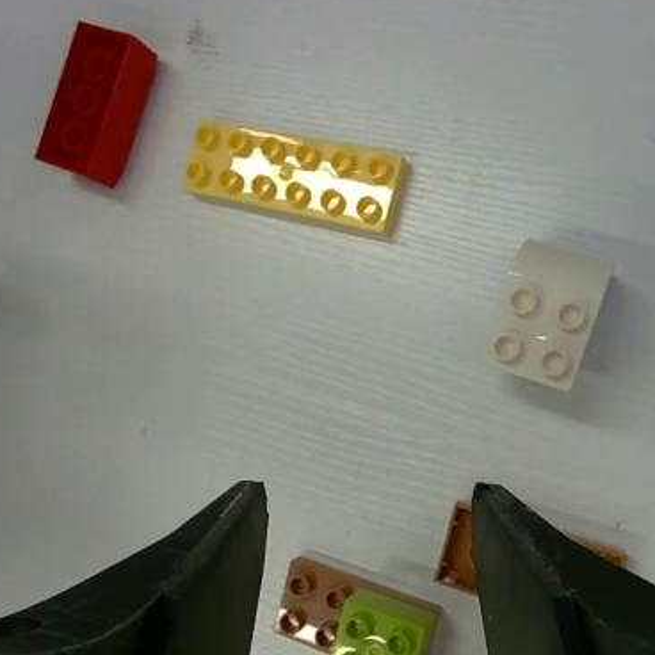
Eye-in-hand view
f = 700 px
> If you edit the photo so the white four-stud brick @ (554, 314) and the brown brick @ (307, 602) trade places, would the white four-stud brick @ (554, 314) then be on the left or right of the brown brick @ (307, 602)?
left
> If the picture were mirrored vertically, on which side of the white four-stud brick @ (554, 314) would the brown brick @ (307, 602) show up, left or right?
left
